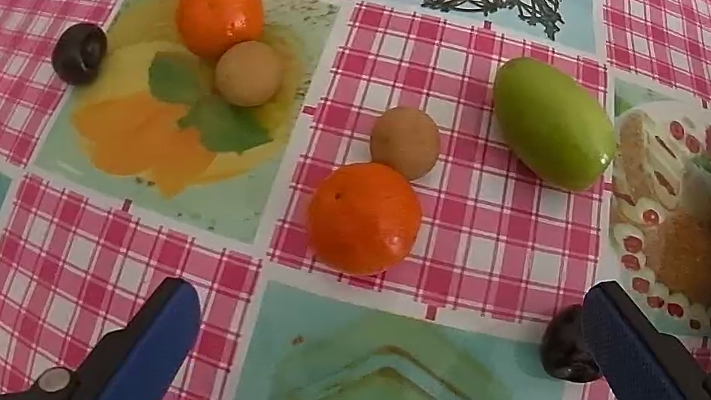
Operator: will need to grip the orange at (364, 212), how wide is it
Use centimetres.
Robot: I'd say 3.5 cm.
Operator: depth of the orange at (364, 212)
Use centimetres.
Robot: The camera is 13.7 cm from the orange at (364, 212).
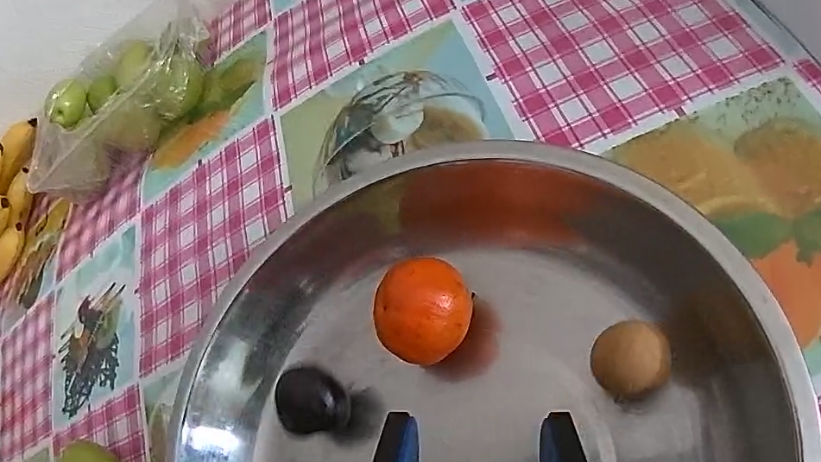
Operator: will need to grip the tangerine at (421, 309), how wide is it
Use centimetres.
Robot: I'd say 3.4 cm.
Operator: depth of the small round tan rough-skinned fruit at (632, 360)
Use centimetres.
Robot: The camera is 15.9 cm from the small round tan rough-skinned fruit at (632, 360).
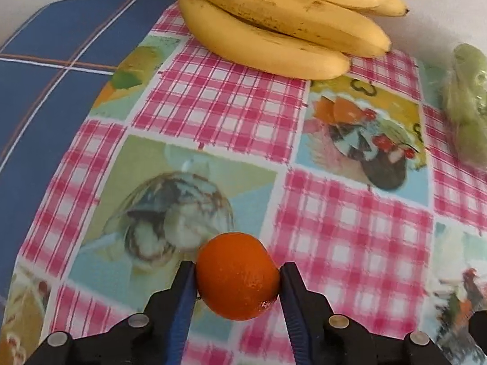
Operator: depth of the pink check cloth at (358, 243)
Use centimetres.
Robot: The camera is 16.9 cm from the pink check cloth at (358, 243).
